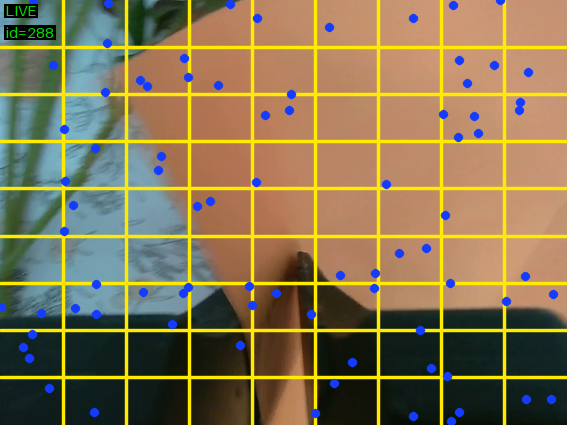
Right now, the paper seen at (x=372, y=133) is 87 millimeters from the gripper tips.
